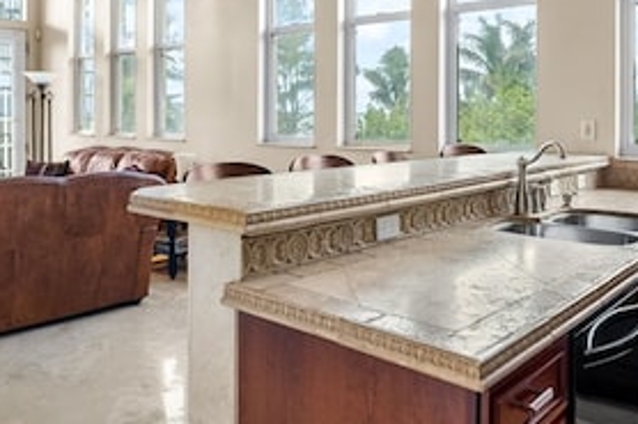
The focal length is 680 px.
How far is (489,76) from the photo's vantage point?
15.0 ft

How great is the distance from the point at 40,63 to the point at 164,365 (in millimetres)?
6369

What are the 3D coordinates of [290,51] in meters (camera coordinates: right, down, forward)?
(-0.26, -1.42, 5.83)

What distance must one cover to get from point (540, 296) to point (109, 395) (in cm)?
238

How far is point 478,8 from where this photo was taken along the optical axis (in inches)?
178

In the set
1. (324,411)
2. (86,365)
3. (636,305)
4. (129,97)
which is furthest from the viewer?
(129,97)

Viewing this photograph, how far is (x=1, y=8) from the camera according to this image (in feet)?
27.2

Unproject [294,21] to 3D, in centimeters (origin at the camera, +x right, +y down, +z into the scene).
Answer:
(-21, -167, 576)

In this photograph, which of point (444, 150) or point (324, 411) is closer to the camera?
point (324, 411)

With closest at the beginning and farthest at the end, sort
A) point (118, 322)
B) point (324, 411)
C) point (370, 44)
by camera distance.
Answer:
point (324, 411) < point (118, 322) < point (370, 44)

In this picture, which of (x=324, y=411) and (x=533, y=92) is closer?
(x=324, y=411)

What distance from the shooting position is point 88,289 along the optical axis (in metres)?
4.45

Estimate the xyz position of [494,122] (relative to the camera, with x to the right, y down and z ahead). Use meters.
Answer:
(1.17, -0.62, 4.58)

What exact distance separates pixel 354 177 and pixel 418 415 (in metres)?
1.09

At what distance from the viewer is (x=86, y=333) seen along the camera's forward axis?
4.23 meters

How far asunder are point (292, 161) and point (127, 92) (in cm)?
293

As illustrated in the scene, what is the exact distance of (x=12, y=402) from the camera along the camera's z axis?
10.8ft

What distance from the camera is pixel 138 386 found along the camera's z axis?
3.51m

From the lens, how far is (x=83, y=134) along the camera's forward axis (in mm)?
8223

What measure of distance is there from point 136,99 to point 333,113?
2928 millimetres

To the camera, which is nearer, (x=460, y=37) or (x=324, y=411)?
(x=324, y=411)

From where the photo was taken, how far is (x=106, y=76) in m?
7.77

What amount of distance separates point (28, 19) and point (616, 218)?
793cm
